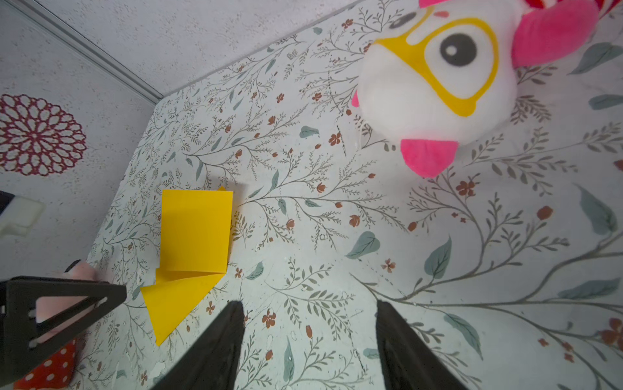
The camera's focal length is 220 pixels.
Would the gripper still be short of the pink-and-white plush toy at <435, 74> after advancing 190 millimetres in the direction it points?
No
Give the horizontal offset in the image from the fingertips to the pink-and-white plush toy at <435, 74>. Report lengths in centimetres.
8.3 centimetres to the right
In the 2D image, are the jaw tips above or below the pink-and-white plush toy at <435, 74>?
Below
